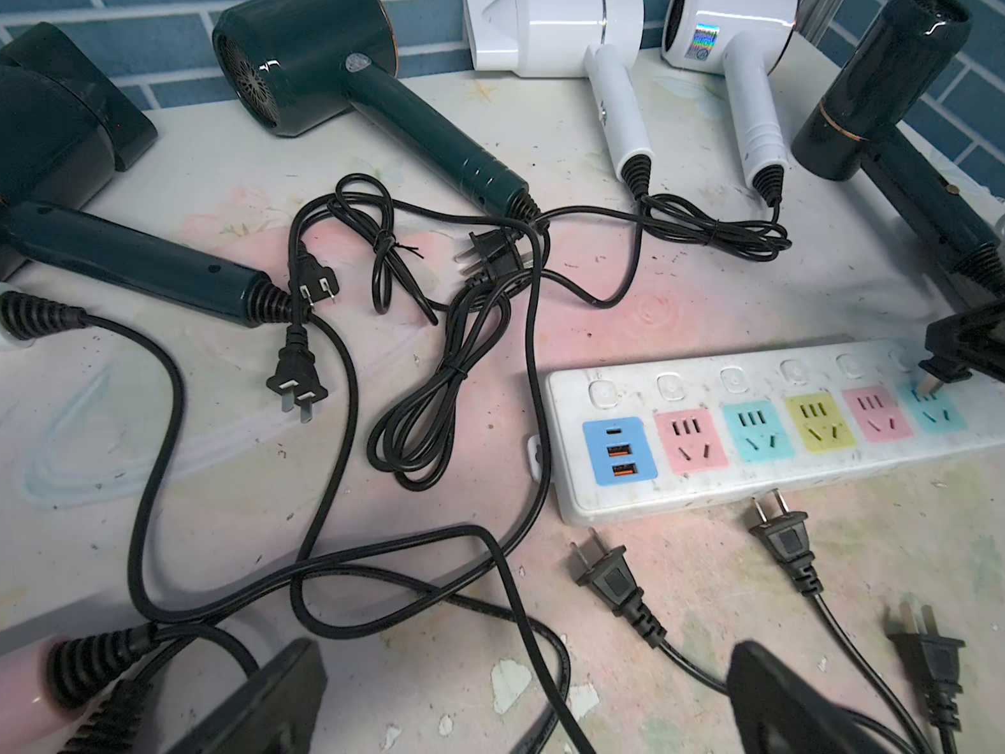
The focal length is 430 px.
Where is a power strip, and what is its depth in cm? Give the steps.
Location: (782, 478)
Endpoints: (771, 350), (794, 486)
Size in pixels = sqrt((794 - 771)**2 + (486 - 350)**2) = 138 px
Actual size ~ 7.8 cm
Depth = focal length * actual size / size in pixels = 430 * 7.8 / 138 = 24.3 cm
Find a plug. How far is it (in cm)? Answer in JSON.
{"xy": [927, 386], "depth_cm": 26.0}
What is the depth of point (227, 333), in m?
0.253
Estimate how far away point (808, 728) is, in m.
0.068
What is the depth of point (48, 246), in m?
0.227
